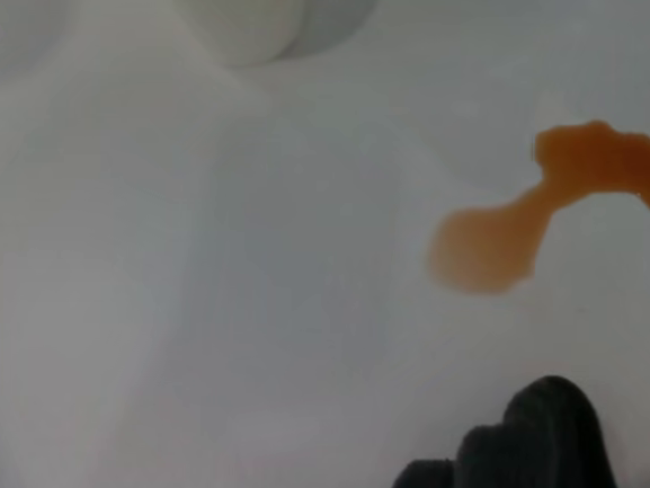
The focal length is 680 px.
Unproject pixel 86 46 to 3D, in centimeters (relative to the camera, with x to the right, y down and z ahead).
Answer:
(-11.4, -9.4, 32.7)

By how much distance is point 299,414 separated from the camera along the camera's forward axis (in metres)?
0.234

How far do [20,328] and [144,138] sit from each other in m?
0.094

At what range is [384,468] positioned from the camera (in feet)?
0.729

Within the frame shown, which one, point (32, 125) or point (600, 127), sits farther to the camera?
point (32, 125)

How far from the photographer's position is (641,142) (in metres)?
0.259

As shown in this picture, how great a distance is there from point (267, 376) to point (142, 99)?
0.144 m

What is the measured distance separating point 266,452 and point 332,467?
0.023m

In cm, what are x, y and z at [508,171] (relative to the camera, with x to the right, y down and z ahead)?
(7.1, -2.8, 26.3)

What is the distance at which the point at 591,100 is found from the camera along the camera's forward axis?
271mm

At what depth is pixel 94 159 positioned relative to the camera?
0.975ft

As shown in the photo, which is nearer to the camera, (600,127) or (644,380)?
(644,380)

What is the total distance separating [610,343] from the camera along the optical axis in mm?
229

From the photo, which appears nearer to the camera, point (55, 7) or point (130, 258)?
point (130, 258)

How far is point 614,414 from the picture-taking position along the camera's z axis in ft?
0.717

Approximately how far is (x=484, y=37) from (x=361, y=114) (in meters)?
0.064

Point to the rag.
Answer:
(532, 453)

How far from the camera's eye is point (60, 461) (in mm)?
240
